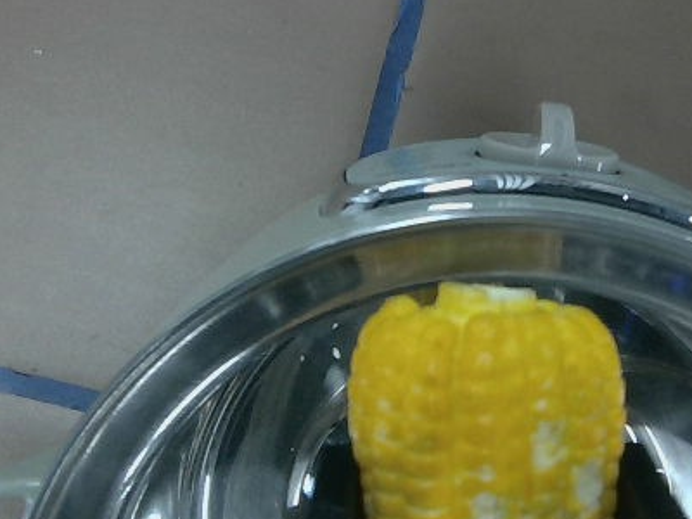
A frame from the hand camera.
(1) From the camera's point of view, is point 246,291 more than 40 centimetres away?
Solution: Nope.
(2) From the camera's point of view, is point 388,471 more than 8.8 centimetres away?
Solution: Yep.
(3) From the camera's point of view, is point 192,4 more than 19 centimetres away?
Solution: Yep.
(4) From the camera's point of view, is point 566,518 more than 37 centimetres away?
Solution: Nope.
